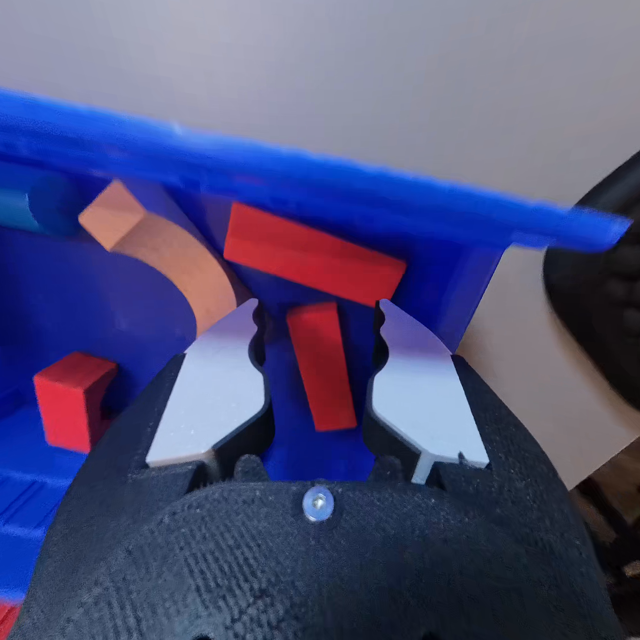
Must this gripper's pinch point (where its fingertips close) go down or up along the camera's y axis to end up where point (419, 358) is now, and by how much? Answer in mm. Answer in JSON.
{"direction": "down", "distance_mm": 22}

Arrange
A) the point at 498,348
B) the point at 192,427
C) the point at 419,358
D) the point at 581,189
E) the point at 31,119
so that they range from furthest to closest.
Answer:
1. the point at 498,348
2. the point at 581,189
3. the point at 419,358
4. the point at 192,427
5. the point at 31,119

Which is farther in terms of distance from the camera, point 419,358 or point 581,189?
point 581,189

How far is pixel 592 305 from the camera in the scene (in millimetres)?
138

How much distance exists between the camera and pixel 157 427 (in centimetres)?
6.7

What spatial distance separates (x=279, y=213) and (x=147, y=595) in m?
0.134

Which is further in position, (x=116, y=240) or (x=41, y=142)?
(x=116, y=240)

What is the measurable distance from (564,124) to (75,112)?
7.03 inches

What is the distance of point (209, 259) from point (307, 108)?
8.5cm

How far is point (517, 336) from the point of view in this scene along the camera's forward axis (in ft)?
0.551

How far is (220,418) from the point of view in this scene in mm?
69

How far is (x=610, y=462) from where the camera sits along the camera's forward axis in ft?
4.094

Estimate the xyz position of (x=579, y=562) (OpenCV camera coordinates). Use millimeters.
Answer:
(45, 42, 46)

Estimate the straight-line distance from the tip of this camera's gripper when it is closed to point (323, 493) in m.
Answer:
0.102

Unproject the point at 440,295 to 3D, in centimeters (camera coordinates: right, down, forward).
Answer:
(5.1, -1.0, 11.4)

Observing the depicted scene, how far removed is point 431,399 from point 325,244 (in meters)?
0.088

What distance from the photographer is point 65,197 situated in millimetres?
133

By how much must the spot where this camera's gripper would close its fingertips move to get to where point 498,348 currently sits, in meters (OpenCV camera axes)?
(0.115, 0.027, 0.028)

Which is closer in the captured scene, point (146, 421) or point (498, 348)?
point (146, 421)

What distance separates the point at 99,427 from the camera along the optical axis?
19.0cm

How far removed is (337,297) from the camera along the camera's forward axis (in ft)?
0.534

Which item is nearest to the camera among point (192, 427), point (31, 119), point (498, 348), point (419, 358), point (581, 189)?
point (31, 119)

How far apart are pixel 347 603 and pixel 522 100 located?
0.596 ft

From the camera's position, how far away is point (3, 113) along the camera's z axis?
4.4cm

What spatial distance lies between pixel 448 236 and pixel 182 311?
0.157 metres

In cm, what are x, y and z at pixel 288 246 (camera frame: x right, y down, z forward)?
(-1.6, -3.7, 13.5)

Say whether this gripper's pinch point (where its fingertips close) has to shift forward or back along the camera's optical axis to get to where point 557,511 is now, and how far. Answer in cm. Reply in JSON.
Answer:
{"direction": "back", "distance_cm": 9.2}
